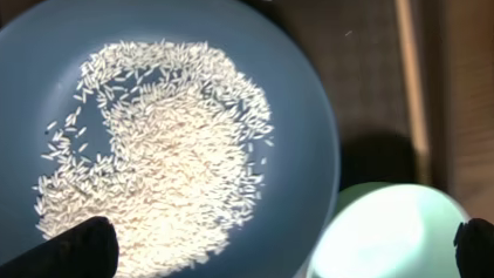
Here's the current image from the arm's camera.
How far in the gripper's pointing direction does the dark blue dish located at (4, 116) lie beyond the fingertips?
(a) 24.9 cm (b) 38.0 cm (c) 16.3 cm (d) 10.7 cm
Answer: d
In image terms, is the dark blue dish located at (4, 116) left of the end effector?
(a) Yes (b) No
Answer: a
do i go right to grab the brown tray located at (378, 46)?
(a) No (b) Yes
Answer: b
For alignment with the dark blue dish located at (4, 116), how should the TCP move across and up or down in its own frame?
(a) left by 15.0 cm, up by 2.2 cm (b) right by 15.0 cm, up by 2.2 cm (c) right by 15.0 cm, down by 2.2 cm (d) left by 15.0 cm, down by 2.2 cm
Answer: d
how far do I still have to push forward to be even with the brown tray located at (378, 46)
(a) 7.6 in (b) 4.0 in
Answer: a
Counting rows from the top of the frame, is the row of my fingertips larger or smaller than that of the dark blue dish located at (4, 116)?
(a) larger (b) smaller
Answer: a
